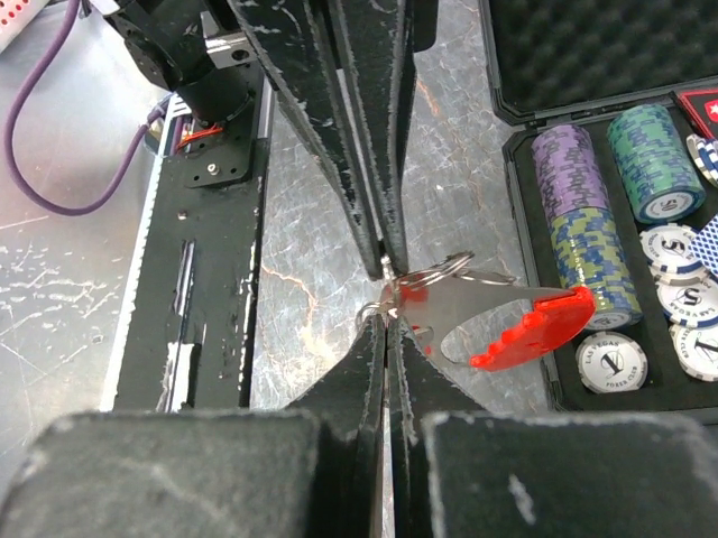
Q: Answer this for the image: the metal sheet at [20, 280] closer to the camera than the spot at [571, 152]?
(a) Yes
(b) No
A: (b)
